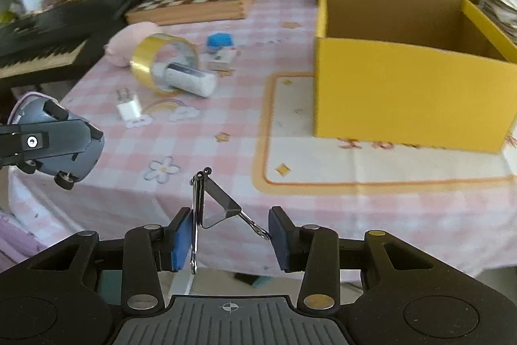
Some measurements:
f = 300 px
### Sharing only one half of the picture, left or right, which half would mostly leave out the pink pig toy?
1) left
2) right
2) right

### From the camera's view, a person staring at the toy car hears 'look at the white tube'. Which way do they turn, right or left?
1) right
2) left
1) right

### If I push the yellow tape roll from its right side, will it move toward the centre or away from the centre of the photo?
1) toward the centre
2) away from the centre
2) away from the centre

### Within the frame, could more equal-width items be lined up side by side to the left of the toy car than to its right?
1) yes
2) no
2) no

